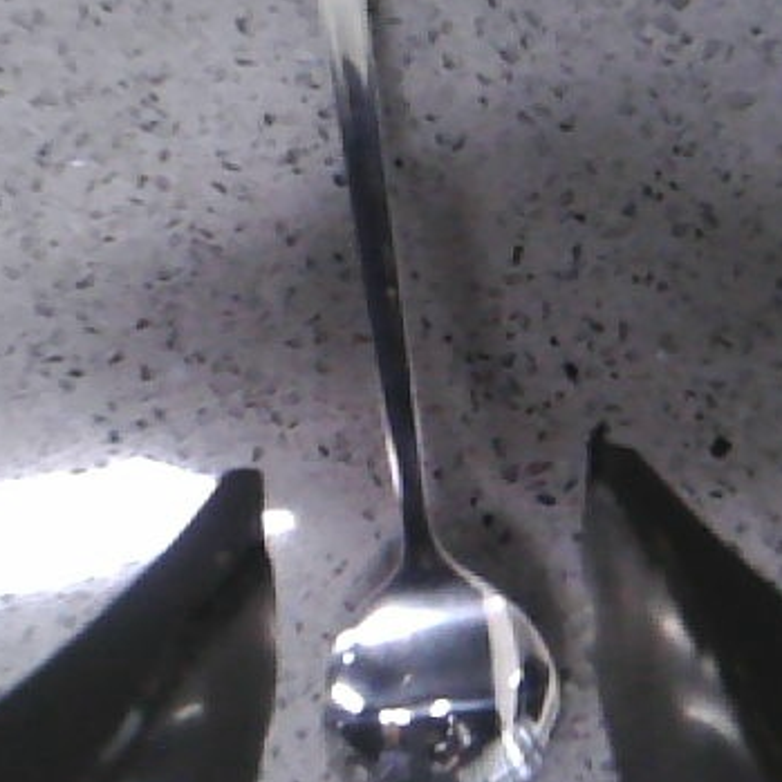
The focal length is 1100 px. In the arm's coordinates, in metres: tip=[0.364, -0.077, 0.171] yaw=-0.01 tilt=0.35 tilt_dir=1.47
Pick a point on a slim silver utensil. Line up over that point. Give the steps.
Slim silver utensil: pixel (440, 711)
Spot straight below the gripper: (422, 436)
Gap right in the picture: about 0.002 m
Gap up in the picture: about -0.043 m
Picture right, in the arm's axes = (cos(yaw), sin(yaw)) = (cos(-0.01), sin(-0.01)) = (1.000, -0.010)
Picture up, in the arm's axes = (-sin(yaw), cos(yaw)) = (0.010, 1.000)
Move = gap right * picture right + gap up * picture up = 0.002 * (1.000, -0.010) + (-0.043) * (0.010, 1.000) = (0.002, -0.043) m
Goal = tip + move = (0.364, -0.077) + (0.002, -0.043) = (0.366, -0.120) m
Distance to move = sqrt(0.002^2 + (-0.043)^2) = 0.043 m
Lined up already (within 0.02 m)? 0.043 >= 0.02, so no
